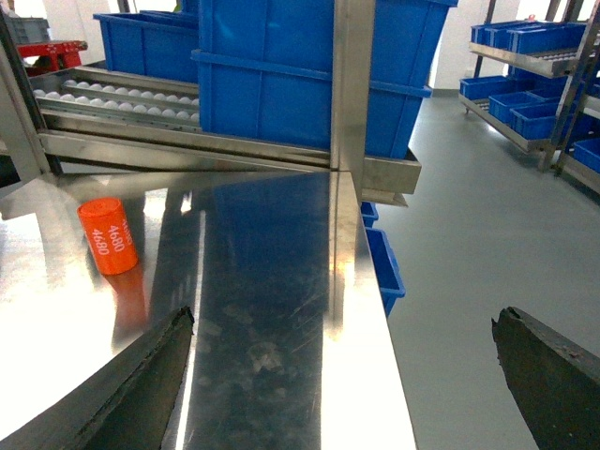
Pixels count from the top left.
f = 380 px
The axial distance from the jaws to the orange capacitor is 29 cm.
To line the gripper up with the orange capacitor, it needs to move 24 cm left.
